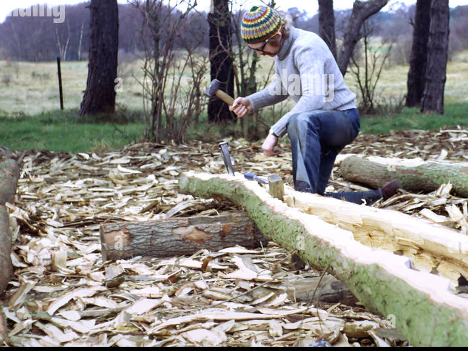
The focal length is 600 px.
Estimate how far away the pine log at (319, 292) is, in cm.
308.6
